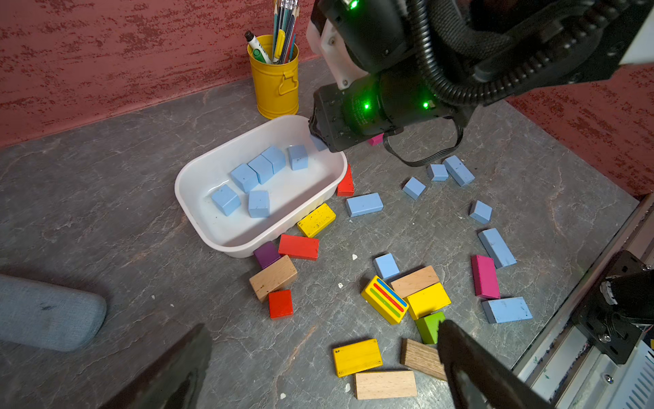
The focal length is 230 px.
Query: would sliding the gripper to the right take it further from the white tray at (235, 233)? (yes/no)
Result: Yes.
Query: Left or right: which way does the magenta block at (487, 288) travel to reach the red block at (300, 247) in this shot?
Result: Left.
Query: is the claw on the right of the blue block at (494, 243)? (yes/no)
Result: No.
